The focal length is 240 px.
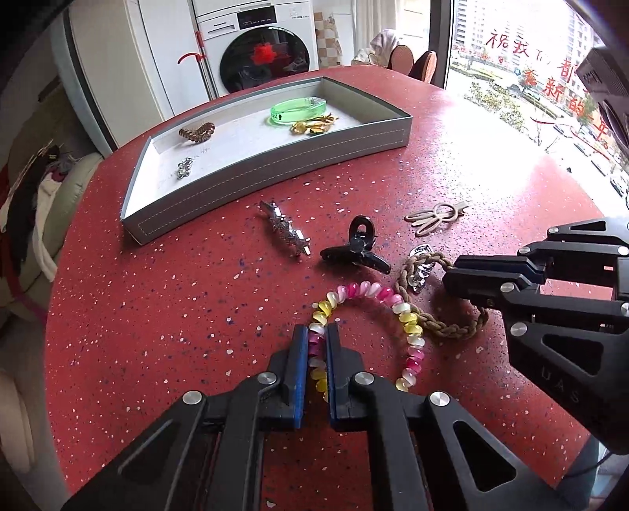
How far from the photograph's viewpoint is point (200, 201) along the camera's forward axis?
179mm

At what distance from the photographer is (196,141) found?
268 millimetres

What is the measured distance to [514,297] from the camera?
7.7 cm

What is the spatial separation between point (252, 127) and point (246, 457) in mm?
332

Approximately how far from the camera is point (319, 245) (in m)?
0.164

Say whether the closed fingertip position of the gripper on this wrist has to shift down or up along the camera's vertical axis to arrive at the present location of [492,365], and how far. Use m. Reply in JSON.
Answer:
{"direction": "down", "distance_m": 0.023}

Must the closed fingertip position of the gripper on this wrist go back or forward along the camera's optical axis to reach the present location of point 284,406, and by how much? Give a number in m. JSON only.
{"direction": "back", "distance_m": 0.061}

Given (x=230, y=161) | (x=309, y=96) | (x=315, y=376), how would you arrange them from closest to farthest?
(x=315, y=376)
(x=230, y=161)
(x=309, y=96)

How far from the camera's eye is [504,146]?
0.775ft

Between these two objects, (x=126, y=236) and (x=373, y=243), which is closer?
(x=373, y=243)

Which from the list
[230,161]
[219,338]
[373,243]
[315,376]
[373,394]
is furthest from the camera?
[230,161]

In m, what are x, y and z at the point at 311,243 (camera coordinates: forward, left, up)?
(0.165, 0.004, 0.017)

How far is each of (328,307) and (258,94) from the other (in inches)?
13.33

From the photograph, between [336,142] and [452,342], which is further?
[336,142]

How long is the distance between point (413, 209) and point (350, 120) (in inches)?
6.67

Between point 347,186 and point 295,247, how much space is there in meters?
0.074

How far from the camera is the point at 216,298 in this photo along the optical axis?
149mm

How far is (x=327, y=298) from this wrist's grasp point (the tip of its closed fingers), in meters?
0.020

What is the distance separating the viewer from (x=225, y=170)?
168 millimetres

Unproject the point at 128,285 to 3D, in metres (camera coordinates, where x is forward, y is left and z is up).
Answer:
(0.162, 0.162, -0.015)

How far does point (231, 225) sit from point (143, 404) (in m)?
0.151

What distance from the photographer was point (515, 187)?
0.615ft

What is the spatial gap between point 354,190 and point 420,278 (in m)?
0.095

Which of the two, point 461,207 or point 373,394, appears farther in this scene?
point 461,207

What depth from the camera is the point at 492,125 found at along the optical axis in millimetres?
273

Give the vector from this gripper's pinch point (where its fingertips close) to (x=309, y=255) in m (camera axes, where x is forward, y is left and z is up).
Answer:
(0.030, 0.005, 0.044)

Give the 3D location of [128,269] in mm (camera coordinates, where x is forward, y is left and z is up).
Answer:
(171, 171, -1)
